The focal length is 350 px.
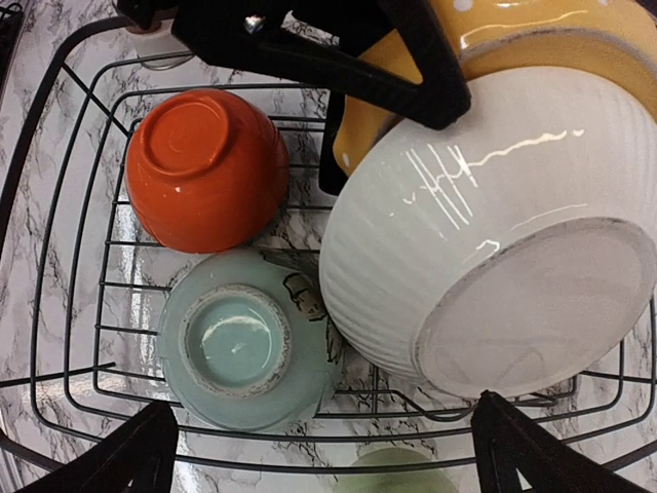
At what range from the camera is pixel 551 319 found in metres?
0.12

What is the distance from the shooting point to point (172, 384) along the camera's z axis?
0.548 feet

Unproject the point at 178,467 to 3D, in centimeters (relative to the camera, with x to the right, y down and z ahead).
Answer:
(-10.3, 16.1, 20.6)

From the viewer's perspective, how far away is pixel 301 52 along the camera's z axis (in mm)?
91

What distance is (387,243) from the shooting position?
0.12 metres

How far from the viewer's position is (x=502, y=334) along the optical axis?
129 mm

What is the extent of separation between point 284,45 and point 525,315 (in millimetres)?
130

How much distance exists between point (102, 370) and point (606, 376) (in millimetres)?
407

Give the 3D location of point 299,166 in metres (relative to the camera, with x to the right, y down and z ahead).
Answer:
(-0.016, -0.058, 0.261)

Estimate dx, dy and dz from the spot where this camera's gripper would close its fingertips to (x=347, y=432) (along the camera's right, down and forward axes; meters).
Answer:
(0.016, 0.077, 0.122)

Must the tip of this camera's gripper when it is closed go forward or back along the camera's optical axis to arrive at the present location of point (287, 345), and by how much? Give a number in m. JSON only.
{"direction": "forward", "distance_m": 0.063}

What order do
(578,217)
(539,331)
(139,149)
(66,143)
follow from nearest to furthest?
(578,217), (539,331), (139,149), (66,143)

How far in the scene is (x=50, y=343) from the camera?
225 millimetres

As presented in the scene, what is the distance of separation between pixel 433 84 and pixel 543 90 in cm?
4.3

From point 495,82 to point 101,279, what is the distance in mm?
276

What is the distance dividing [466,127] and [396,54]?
33 mm

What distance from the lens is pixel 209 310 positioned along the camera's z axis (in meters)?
0.16

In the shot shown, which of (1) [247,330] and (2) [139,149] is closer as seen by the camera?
(1) [247,330]

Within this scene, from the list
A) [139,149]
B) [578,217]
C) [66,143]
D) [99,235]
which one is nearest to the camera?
[578,217]

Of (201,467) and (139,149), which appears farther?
(201,467)

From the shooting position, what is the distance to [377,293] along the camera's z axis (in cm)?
13.4

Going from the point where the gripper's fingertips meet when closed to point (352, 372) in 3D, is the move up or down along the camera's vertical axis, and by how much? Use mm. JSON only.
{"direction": "down", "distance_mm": 35}

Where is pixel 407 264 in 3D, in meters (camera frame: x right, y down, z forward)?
(0.030, 0.007, 0.122)

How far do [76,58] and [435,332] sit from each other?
0.44m

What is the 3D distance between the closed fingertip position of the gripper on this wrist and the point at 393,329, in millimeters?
53

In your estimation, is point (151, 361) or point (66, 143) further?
point (66, 143)

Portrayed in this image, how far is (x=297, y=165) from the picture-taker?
0.26 meters
